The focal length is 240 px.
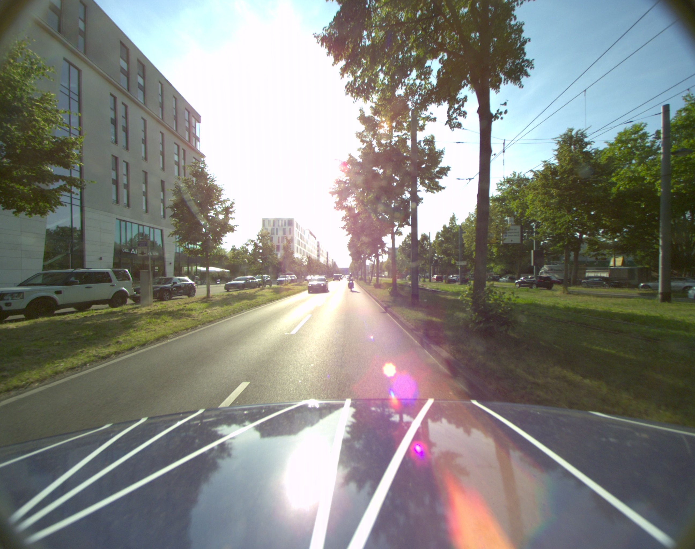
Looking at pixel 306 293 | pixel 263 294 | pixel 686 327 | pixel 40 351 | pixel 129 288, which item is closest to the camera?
pixel 40 351

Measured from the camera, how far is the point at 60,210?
6.97 m

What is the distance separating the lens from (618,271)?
3312 centimetres

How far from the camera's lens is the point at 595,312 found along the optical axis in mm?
8990

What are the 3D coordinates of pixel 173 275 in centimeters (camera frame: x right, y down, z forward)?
(-2197, -23, 3056)

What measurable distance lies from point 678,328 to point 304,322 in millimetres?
10739

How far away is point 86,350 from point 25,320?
5.70 m

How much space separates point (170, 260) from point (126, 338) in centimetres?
2873

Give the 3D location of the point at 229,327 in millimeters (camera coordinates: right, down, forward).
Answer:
(-3996, 1668, 8164)

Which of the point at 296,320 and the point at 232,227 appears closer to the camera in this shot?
the point at 296,320

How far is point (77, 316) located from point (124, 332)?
5773mm

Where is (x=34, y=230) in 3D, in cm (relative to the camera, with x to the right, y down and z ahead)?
(-2202, -329, 1710)

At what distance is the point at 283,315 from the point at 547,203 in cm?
1599

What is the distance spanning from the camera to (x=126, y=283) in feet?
39.3

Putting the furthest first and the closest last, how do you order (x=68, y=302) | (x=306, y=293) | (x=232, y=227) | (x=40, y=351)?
(x=306, y=293) > (x=232, y=227) > (x=68, y=302) > (x=40, y=351)

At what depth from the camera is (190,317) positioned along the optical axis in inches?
374

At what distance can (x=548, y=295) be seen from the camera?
16.1 metres

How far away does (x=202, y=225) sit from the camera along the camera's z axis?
14620 millimetres

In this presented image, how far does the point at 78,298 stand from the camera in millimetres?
9764

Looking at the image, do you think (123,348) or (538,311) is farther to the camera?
(538,311)

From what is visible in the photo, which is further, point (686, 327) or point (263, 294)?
point (263, 294)

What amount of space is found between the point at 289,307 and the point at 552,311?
11.7 m

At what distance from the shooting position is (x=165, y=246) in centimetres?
2924
